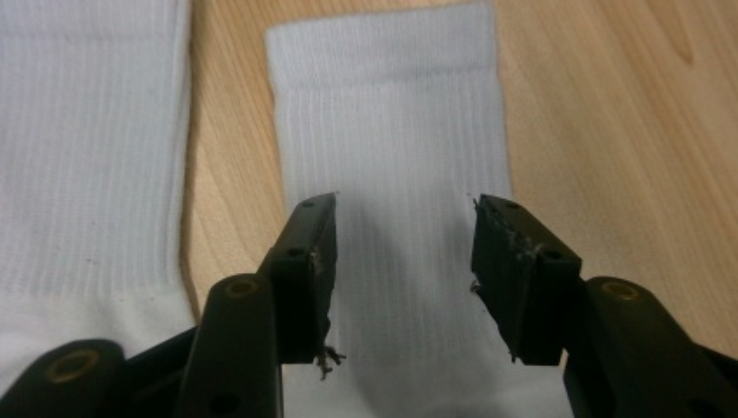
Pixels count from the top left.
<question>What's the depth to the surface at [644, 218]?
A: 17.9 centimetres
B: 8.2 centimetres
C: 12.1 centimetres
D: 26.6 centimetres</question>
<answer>C: 12.1 centimetres</answer>
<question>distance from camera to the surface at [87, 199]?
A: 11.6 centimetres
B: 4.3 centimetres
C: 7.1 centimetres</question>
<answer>A: 11.6 centimetres</answer>
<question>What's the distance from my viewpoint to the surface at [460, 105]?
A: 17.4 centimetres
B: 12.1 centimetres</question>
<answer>B: 12.1 centimetres</answer>
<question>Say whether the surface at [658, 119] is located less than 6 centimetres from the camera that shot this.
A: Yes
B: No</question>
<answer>B: No</answer>
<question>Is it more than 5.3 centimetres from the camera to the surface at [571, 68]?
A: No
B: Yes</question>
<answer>B: Yes</answer>
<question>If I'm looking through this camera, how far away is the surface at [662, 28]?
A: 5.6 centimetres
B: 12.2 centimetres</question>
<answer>B: 12.2 centimetres</answer>
